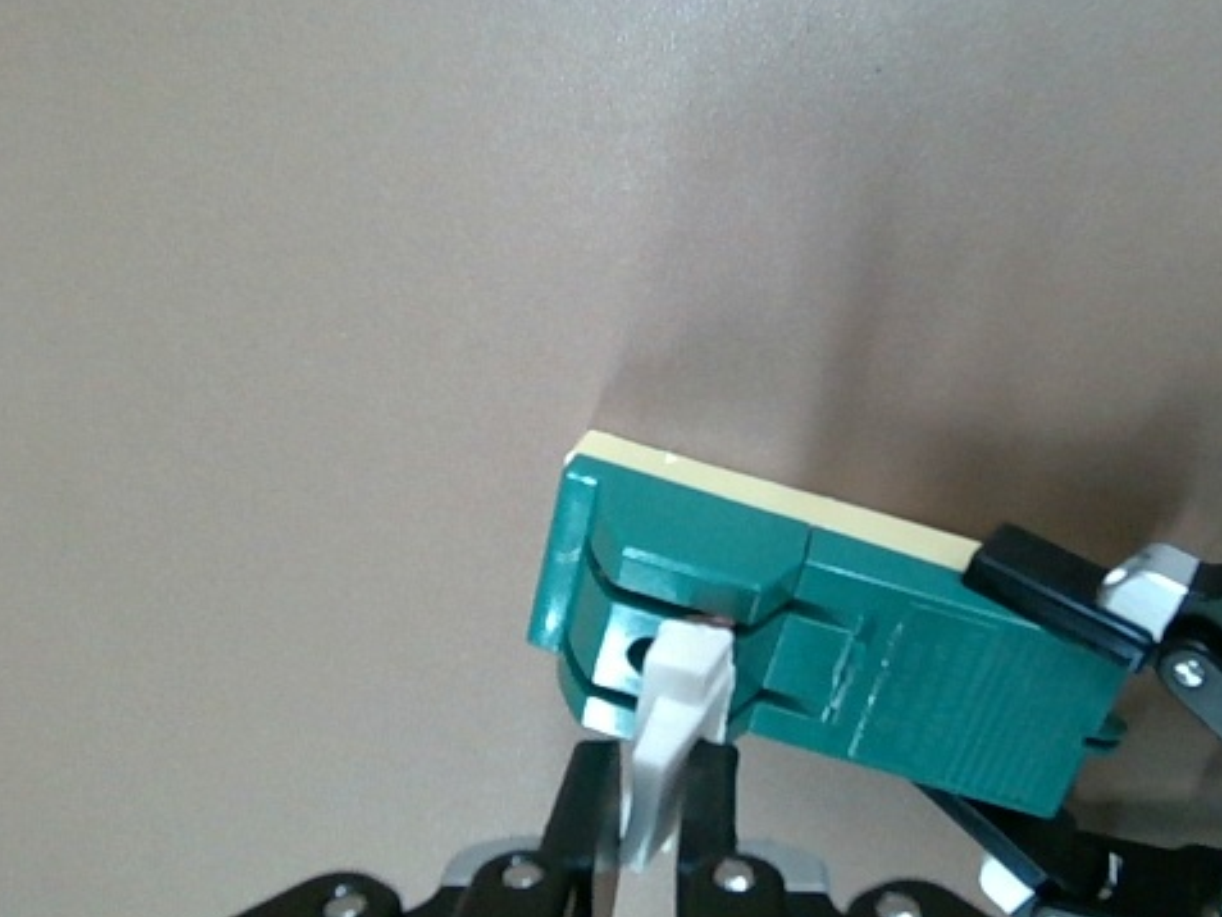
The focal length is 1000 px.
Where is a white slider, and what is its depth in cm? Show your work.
Location: (680, 708)
Opposite edges: (658, 850), (698, 623)
Size in the image = sqrt((698 - 658)^2 + (850 - 623)^2) = 230 px
Physical size ≈ 3.8 cm
Depth = focal length * physical size / size in the image = 1000 * 3.8 / 230 = 16.5 cm
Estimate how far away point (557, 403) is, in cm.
22.0
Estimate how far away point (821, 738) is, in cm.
20.3
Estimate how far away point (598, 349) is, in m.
0.216
